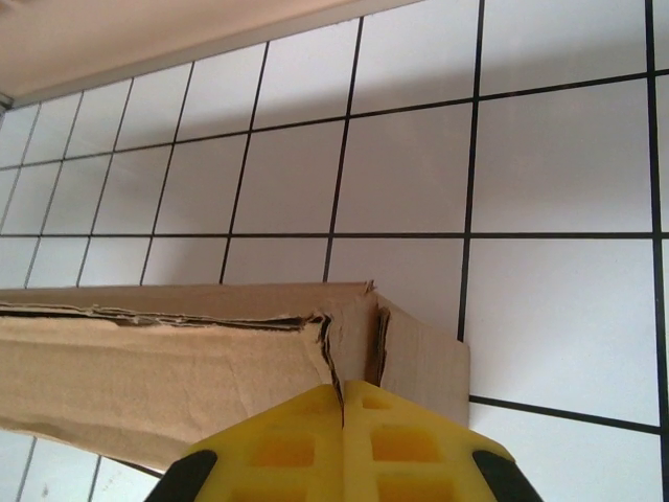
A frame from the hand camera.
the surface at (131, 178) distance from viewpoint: 44 centimeters.
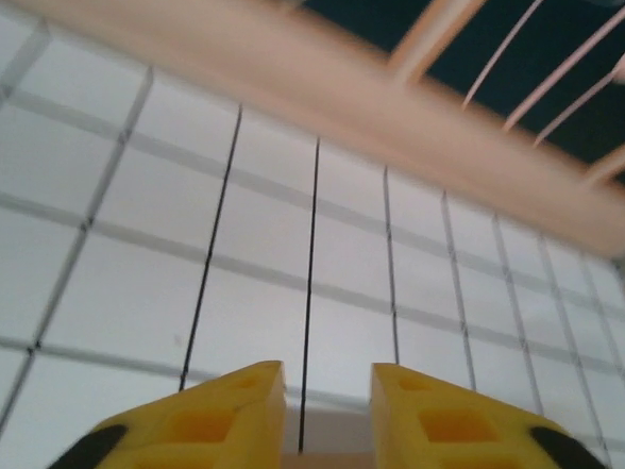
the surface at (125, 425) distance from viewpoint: 7 centimeters.
